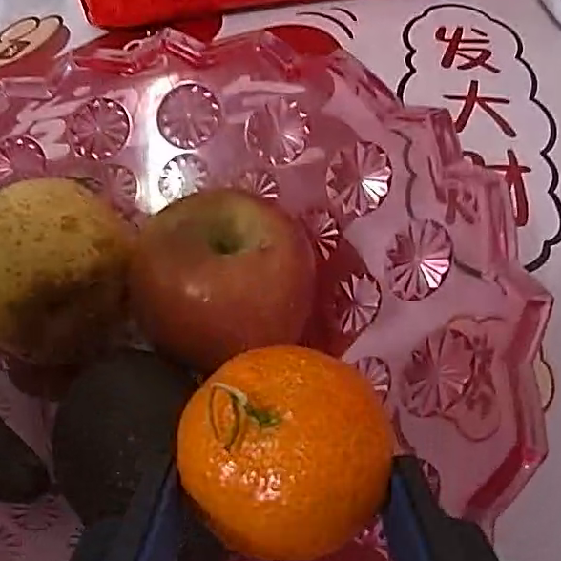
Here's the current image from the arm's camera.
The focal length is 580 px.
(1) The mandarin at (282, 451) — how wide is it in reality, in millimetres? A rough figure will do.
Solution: 41
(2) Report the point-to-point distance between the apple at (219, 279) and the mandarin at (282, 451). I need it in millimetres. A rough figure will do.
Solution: 90
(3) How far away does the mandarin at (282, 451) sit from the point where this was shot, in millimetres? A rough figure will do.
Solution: 101
